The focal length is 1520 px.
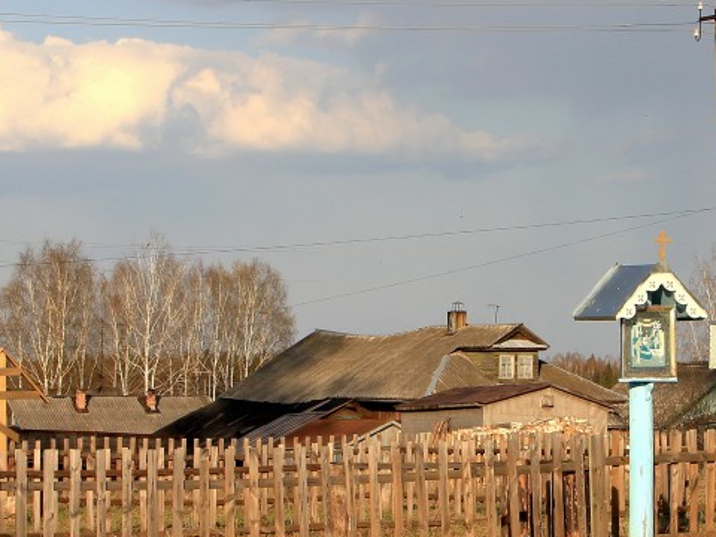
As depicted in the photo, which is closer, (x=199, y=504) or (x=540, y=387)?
(x=199, y=504)

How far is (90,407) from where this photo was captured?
69507mm

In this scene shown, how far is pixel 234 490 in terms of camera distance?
48.1 ft

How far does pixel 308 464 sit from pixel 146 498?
166 cm

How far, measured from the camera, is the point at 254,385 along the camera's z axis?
63.8m

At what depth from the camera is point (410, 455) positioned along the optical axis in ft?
49.8

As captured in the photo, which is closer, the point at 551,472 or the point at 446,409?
the point at 551,472

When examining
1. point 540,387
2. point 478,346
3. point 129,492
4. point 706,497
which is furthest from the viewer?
point 478,346

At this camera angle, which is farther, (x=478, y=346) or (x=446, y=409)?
(x=478, y=346)

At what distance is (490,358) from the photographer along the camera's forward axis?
59430 millimetres

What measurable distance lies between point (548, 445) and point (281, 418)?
1576 inches

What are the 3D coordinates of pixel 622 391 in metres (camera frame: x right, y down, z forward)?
(11.66, 5.43, 66.15)

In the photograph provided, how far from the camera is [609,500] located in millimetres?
16524

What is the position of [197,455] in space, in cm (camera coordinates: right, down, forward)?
(-155, 183, 1496)

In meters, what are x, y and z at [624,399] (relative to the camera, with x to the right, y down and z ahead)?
(10.75, 5.28, 60.62)

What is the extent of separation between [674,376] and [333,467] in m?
4.19

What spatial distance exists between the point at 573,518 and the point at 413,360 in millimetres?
42550

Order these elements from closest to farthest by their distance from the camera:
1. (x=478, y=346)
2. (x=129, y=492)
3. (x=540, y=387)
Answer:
(x=129, y=492)
(x=540, y=387)
(x=478, y=346)

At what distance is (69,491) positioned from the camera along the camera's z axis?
14.5 meters

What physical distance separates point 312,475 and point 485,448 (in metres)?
2.19

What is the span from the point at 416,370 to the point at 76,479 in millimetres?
43609

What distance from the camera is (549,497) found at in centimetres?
1612

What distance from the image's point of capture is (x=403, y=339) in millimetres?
62678
